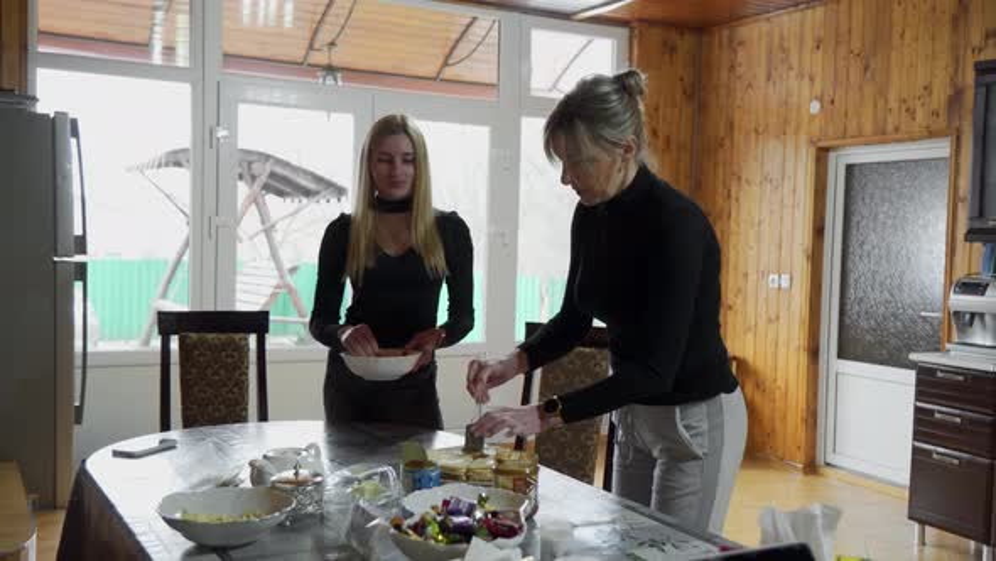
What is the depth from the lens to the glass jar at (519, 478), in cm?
179.1
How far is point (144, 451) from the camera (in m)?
2.304
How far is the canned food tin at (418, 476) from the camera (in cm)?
181.1
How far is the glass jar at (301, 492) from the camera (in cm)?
173.6
